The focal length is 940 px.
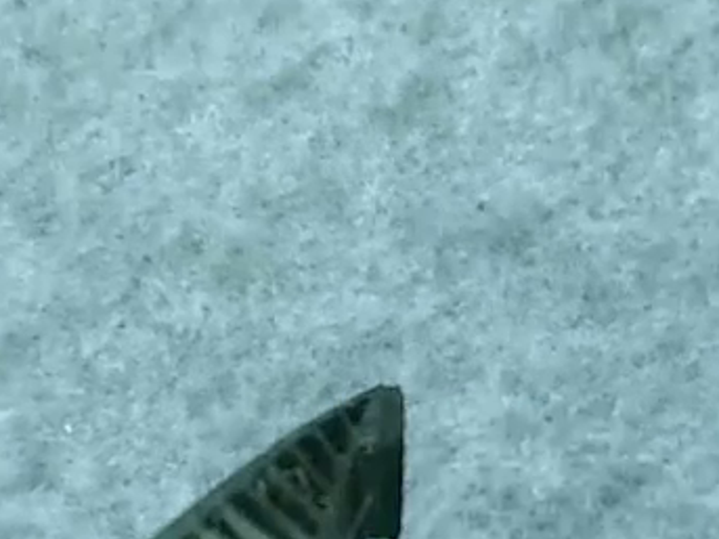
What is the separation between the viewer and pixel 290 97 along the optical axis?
0.153 metres

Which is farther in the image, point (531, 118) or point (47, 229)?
point (47, 229)

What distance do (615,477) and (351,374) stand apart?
0.138 ft

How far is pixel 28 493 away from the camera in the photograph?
161 millimetres

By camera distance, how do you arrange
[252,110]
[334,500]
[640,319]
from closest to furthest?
[334,500] → [640,319] → [252,110]

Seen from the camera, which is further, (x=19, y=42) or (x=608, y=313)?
(x=19, y=42)

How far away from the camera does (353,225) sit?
0.148 meters

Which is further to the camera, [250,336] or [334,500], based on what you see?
[250,336]

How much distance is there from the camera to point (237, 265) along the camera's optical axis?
0.153 m

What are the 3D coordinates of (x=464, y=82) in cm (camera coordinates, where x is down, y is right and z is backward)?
(-2.9, 1.6, -14.4)

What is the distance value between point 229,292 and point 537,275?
0.161 feet

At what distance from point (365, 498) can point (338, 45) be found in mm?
74

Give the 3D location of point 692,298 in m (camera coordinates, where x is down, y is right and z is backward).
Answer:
(0.004, 0.047, -0.131)

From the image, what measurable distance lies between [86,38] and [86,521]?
79 mm

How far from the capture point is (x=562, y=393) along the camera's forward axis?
0.135 m

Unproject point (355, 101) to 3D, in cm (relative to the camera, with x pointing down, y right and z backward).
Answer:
(-2.7, -0.1, -15.0)

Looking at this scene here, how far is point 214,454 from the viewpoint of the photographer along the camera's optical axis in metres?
0.151

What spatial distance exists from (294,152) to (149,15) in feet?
0.118

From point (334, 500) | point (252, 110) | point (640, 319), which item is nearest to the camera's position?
point (334, 500)

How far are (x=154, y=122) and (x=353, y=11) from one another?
3.8cm

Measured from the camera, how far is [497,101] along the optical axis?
14.2 centimetres

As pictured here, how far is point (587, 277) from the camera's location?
0.445 ft

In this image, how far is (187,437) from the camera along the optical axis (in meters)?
0.153
